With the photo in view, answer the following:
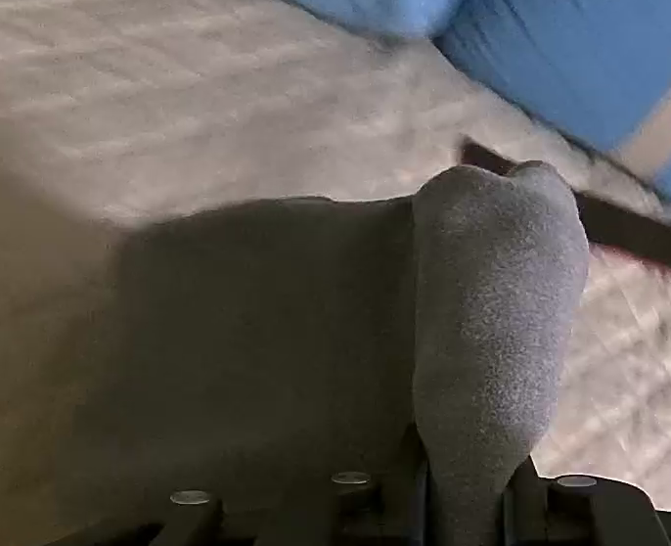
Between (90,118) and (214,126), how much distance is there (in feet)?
0.265

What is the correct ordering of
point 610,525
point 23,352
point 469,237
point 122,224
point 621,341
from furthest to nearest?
point 621,341 → point 122,224 → point 23,352 → point 469,237 → point 610,525

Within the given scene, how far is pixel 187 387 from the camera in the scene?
1.189ft

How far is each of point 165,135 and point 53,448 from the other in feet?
0.665

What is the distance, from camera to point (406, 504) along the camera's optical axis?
0.103 m

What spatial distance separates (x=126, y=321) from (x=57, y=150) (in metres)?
0.116

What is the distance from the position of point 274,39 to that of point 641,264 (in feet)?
1.103

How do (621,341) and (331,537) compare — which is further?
(621,341)

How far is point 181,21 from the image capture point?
486 mm

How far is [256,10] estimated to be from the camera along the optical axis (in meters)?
0.514

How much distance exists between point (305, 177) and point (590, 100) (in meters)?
0.243

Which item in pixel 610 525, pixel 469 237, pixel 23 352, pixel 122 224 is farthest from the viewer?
pixel 122 224

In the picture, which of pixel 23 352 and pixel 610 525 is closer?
pixel 610 525

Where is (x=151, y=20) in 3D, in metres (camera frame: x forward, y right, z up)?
(0.477, -0.133, 0.174)

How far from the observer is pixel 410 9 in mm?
513

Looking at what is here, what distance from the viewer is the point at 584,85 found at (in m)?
0.529

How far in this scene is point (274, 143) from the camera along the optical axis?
1.516ft

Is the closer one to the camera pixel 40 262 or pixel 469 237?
pixel 469 237

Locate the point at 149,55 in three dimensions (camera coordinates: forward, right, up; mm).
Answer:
(464, -128, 144)

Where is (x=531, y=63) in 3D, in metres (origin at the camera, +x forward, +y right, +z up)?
(0.528, 0.147, 0.162)

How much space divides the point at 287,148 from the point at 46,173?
154 millimetres

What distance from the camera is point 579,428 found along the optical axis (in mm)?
460

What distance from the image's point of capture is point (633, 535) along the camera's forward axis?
8.1cm
